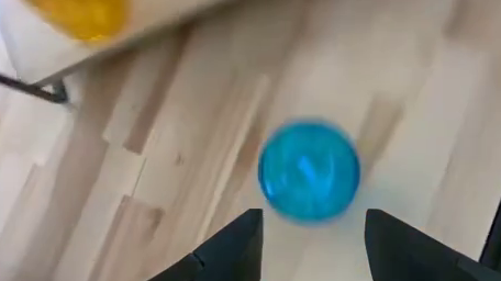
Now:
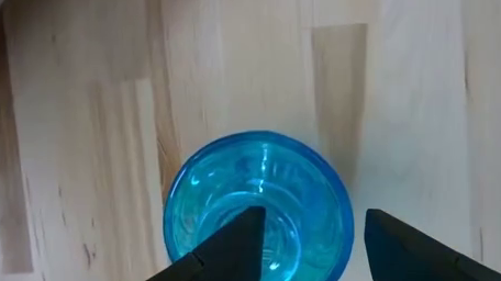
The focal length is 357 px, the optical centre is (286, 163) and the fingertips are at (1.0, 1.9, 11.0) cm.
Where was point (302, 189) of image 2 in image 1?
[332, 164]
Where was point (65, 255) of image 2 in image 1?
[165, 152]
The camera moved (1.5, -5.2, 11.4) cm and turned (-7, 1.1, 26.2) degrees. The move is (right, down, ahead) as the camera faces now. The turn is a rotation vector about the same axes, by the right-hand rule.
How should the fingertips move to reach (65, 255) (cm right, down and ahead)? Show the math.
Match in image 1: (165, 152)
Lens distortion: small
Without the rotation = (165, 152) rotated by (7, -1.1, -26.2) degrees = (155, 166)
Parallax in x = 155 - 65 = 90 px
Pixels from centre = 155 - 286 = -131 px
Depth = (focal length * move right - pixels from centre * move ahead) / parallax = (357 * 1.5 - (-131) * 11.4) / 90 = (535.5 - (-1493.4)) / 90 = 2028.9 / 90 = 22.5 cm
Right of the camera: about -14.1 cm
Down from the camera: about 5.9 cm
Offset = (right, down, depth) - fingertips = (-14.1, 5.9, 22.5) - (1.0, 1.9, 11.0) = (-15.1, 4.0, 11.5) cm
Would closing now pinch that exact spot? no
